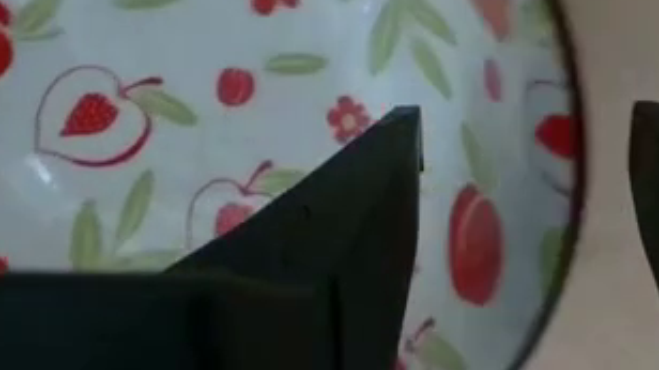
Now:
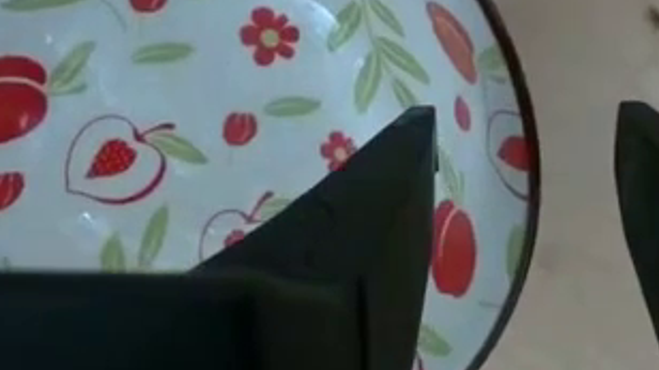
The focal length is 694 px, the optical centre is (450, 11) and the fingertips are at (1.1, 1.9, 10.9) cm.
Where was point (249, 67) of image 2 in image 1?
[246, 16]
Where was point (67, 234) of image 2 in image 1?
[36, 199]
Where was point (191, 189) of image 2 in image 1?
[179, 153]
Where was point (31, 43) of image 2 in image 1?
out of view
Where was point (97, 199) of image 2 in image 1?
[72, 161]
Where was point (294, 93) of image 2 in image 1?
[298, 48]
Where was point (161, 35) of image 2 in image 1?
out of view
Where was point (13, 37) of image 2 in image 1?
out of view
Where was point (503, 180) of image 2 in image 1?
[540, 168]
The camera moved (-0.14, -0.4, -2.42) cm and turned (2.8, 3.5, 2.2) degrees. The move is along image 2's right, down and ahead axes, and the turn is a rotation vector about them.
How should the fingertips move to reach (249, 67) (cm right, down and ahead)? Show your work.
Match in image 1: (246, 16)
Lens distortion: small
Without the rotation = (246, 16) rotated by (-2.8, -3.5, -2.2) degrees = (200, 59)
Disparity in x = 200 - 249 = -49 px
Pixels from centre = 200 - 450 = -250 px
Depth = (focal length * move right - pixels from centre * move ahead) / disparity = (694 * (-0.14) - (-250) * (-2.42)) / (-49) = (-97.16 - 605) / (-49) = -702.16 / (-49) = 14.3 cm
Right of the camera = (x - centre x) * depth / focal length = (249 - 450) * 14.3 / 694 = -4.1 cm
Down from the camera = (y - centre y) * depth / focal length = (67 - 11) * 14.3 / 694 = 1.2 cm
From the fingertips = (right, down, depth) - fingertips = (-4.1, 1.2, 14.3) - (1.1, 1.9, 10.9) = (-5.2, -0.7, 3.4) cm
Between the fingers? no
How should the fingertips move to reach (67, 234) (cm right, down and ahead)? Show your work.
Match in image 1: (36, 199)
Lens distortion: small
Without the rotation = (36, 199) rotated by (-2.8, -3.5, -2.2) degrees = (-22, 262)
Disparity in x = -22 - 67 = -89 px
Pixels from centre = -22 - 450 = -472 px
Depth = (focal length * move right - pixels from centre * move ahead) / disparity = (694 * (-0.14) - (-472) * (-2.42)) / (-89) = (-97.16 - 1142.24) / (-89) = -1239.4 / (-89) = 13.9 cm
Right of the camera = (x - centre x) * depth / focal length = (67 - 450) * 13.9 / 694 = -7.7 cm
Down from the camera = (y - centre y) * depth / focal length = (234 - 11) * 13.9 / 694 = 4.5 cm
From the fingertips = (right, down, depth) - fingertips = (-7.7, 4.5, 13.9) - (1.1, 1.9, 10.9) = (-8.8, 2.6, 3.0) cm
Between the fingers? no
